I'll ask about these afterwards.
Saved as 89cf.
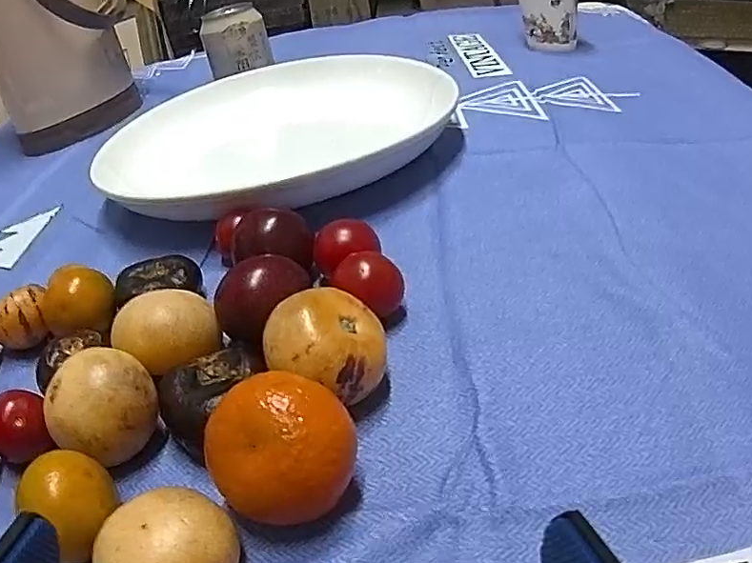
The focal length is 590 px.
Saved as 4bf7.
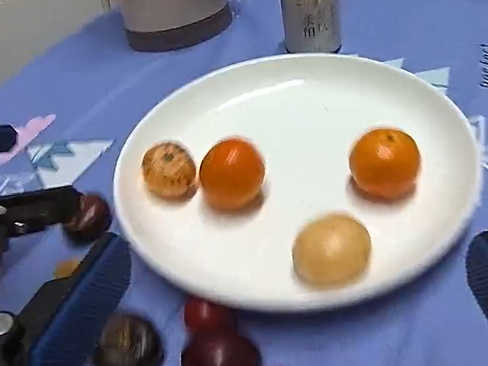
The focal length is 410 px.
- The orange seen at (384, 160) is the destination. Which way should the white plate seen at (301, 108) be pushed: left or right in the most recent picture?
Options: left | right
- right
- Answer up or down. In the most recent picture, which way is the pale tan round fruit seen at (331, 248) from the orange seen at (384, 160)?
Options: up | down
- down
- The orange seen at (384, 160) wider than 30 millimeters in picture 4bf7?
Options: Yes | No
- Yes
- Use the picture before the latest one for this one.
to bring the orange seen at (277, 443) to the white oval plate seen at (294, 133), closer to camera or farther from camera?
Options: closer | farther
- farther
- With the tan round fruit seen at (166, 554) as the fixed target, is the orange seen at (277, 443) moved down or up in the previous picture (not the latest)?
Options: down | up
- down
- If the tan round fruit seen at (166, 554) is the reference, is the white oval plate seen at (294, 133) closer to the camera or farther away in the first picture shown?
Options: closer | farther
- farther
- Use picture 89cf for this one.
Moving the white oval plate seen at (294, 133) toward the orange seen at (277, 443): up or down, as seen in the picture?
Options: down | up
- down
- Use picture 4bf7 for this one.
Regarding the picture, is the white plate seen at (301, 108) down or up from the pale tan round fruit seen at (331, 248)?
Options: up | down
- up
